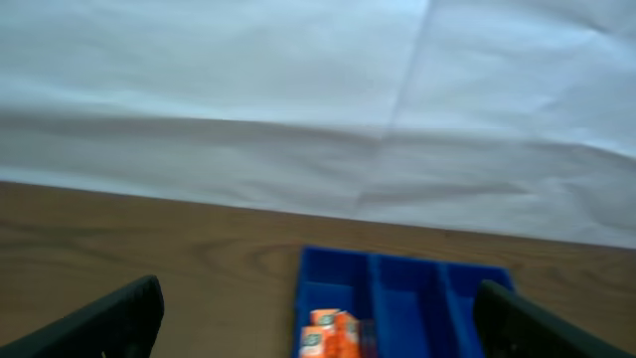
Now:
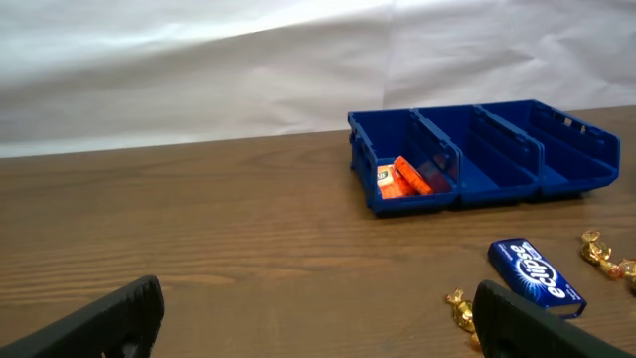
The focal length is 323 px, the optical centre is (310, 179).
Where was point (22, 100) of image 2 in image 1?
out of view
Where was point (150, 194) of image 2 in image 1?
[77, 287]
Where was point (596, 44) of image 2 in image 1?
[602, 194]
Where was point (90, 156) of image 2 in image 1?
[30, 195]
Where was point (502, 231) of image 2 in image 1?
out of view
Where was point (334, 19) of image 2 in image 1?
[318, 124]
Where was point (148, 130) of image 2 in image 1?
[97, 178]
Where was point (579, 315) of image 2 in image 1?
out of view
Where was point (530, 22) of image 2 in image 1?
[539, 164]
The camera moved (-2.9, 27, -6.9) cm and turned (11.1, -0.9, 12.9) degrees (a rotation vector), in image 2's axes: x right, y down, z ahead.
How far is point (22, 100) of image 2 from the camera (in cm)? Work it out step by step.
Same point in image 1: out of view, so can't triangulate
Estimated depth ≈ 53.9 cm
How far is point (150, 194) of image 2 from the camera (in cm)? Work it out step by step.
Same point in image 1: (77, 287)
Lens distortion: small
With the camera's turn undone = (77, 287) rotated by (-11.1, 0.9, -12.9) degrees = (100, 416)
Disparity in y = 416 − 194 = 222 px
Pixels from centre = 416 − 179 = 237 px
Depth = (focal length × move down − pixels from centre × move ahead) / disparity = (323 × 27 − 237 × (-6.9)) / 222 = (8721 − (-1635.3)) / 222 = 10356.3 / 222 = 46.6 cm
